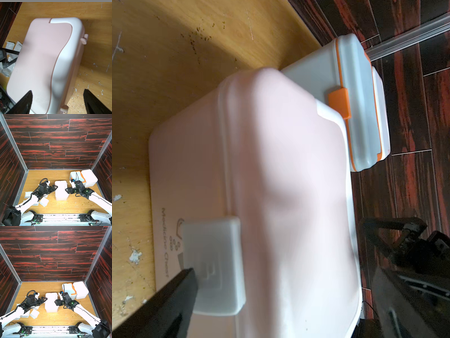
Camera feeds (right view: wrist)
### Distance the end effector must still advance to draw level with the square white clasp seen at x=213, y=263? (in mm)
The square white clasp seen at x=213, y=263 is 6 millimeters ahead.

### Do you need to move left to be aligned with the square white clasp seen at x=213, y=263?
Yep.

